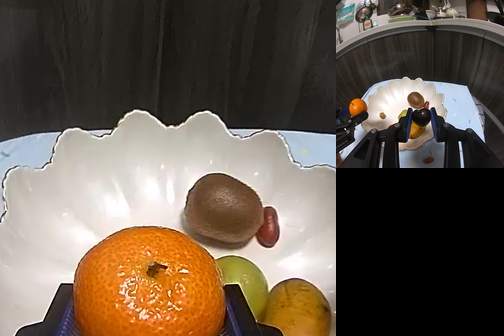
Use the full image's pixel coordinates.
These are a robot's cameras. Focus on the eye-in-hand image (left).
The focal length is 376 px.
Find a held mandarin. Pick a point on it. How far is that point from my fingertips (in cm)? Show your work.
Where the fingertips would meet: pixel (146, 296), depth ≈ 13.1 cm
Held mandarin: pixel (148, 299), depth ≈ 9.4 cm
Ahead = object depth - fingertip depth = 9.4 - 13.1 = -3.7 cm
Right of the fingertips ≈ 0.1 cm
Down from the fingertips ≈ -0.9 cm
Total distance = √(ahead² + right² + down²) = √((-3.7)² + 0.1² + (-0.9)²) = 3.8 cm
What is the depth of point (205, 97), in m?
0.63
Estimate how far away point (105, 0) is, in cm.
49.7
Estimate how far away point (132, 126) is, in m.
0.32
